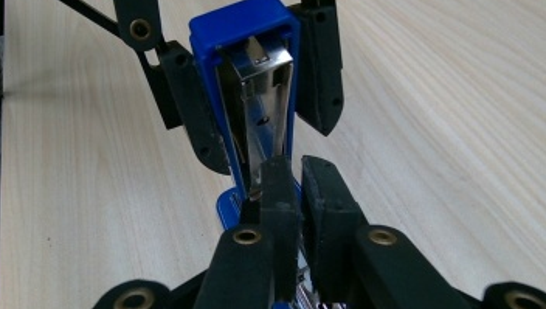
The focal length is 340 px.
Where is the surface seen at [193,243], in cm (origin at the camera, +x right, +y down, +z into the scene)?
(-4.5, 5.0, 18.9)

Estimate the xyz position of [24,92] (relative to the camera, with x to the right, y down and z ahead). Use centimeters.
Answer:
(-19.8, -4.9, 26.3)

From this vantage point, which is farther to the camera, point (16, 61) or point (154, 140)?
point (16, 61)

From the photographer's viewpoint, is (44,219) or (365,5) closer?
(44,219)

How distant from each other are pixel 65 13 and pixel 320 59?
31.4cm

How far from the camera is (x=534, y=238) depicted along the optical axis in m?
0.18

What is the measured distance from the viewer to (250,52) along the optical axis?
0.08 meters

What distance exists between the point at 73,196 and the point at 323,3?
7.56 inches

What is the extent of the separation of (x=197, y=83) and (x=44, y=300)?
0.17 meters

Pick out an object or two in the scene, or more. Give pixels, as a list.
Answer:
- metal staple channel (264, 109)

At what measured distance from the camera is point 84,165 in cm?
22.2

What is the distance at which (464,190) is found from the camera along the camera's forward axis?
196 mm

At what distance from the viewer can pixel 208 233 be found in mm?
191

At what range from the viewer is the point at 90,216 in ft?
0.66

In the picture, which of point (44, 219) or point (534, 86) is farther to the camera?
point (534, 86)

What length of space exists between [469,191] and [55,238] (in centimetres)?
24.5

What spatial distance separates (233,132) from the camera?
10.4 cm

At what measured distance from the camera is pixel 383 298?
56 millimetres
